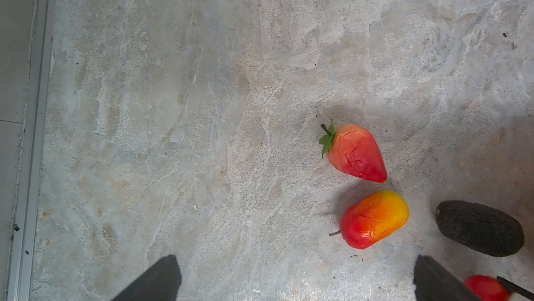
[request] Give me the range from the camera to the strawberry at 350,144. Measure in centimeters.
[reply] 27
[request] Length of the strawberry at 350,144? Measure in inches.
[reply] 3
